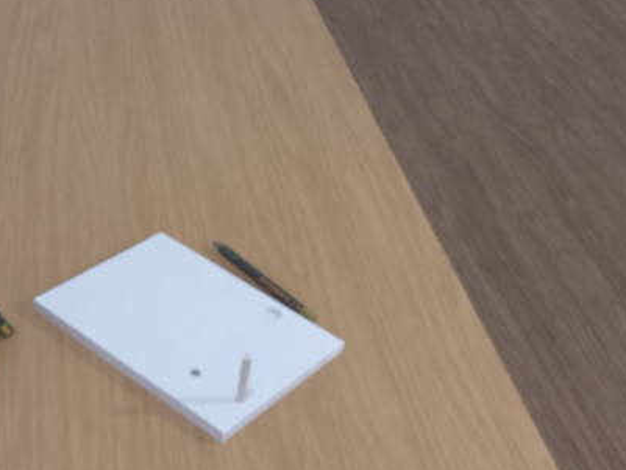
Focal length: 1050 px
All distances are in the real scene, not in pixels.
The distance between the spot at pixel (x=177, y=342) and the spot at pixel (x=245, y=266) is 0.121 m.
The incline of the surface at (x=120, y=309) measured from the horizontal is 0°.
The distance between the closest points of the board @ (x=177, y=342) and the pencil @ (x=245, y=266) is 0.004 m.
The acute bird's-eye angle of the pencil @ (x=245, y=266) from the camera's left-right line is 46°.
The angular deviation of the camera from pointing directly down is 57°.
